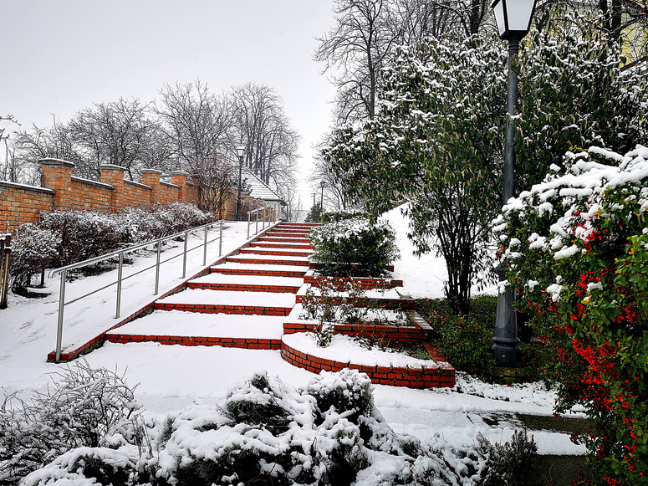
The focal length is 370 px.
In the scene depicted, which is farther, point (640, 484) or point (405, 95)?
point (405, 95)

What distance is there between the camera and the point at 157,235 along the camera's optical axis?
35.7 feet

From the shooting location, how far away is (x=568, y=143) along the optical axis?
159 inches

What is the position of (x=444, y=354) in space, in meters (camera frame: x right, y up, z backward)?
(1.49, -1.36, -4.50)

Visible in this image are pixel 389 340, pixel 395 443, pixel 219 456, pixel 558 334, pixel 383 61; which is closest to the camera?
pixel 219 456

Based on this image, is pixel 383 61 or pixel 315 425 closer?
pixel 315 425

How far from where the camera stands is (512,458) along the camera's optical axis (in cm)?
232

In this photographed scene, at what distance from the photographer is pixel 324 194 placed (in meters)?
46.0

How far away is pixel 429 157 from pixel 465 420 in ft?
9.94

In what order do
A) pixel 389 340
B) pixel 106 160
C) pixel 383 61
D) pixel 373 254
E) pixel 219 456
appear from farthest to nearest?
pixel 106 160 > pixel 383 61 > pixel 373 254 > pixel 389 340 > pixel 219 456

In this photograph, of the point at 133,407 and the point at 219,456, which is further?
the point at 133,407

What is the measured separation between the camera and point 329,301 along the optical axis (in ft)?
17.0

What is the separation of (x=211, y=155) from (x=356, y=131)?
19.7 m

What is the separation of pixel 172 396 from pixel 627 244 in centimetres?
371

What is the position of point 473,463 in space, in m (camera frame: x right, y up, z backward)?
(0.93, -1.36, -2.28)

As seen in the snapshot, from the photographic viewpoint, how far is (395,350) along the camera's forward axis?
4.47 metres

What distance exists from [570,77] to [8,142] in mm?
31408

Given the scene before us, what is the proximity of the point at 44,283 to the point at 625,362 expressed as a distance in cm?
865

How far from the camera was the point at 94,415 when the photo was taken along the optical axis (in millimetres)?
2228

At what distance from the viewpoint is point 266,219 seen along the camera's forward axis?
1861 centimetres

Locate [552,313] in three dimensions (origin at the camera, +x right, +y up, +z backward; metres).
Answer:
(1.49, -0.46, -2.35)

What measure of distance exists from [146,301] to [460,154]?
523 cm

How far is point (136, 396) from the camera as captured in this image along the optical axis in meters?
3.56
